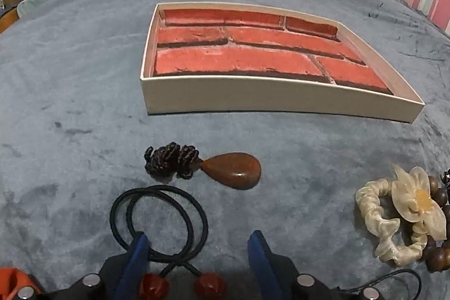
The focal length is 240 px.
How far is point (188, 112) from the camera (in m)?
0.188
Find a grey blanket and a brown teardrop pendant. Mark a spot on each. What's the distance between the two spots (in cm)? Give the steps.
Grey blanket: pixel (13, 172), depth ≈ 14.9 cm
Brown teardrop pendant: pixel (237, 170), depth ≈ 14.8 cm
Offset across the image ≈ 17.6 cm
Depth offset = 14.9 - 14.8 = 0.1 cm
Straight-line distance = √(offset across the image² + depth offset²) = √(17.6² + 0.1²) = 17.6 cm
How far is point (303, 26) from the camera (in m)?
0.326
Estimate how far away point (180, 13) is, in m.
0.306
